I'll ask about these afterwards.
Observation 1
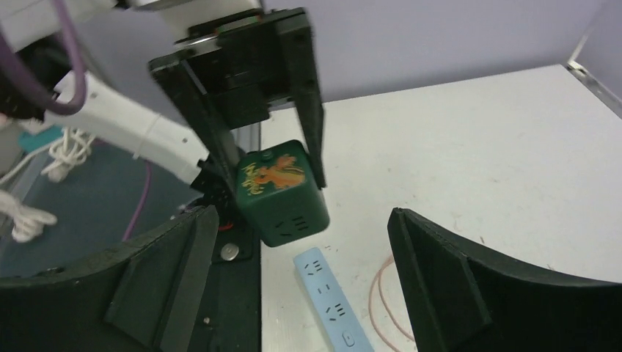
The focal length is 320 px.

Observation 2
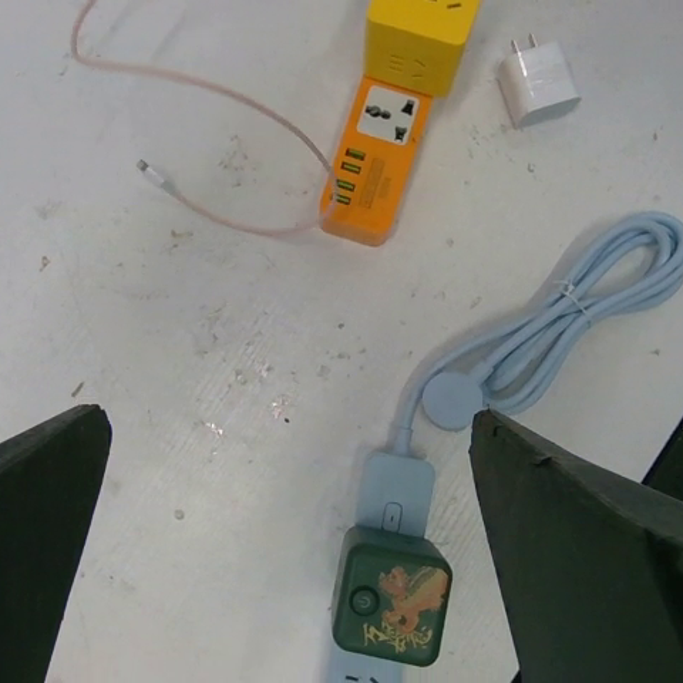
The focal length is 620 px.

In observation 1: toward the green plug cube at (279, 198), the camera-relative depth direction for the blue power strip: closer
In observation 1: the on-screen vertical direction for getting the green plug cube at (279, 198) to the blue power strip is down
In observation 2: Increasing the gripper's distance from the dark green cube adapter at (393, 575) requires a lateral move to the left.
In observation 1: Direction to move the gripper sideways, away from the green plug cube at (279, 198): right.
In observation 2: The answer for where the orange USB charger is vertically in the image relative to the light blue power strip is up.
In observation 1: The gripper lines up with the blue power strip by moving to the right.
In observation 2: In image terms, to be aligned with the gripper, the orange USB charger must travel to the left.
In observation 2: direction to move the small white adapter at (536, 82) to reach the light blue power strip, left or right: left
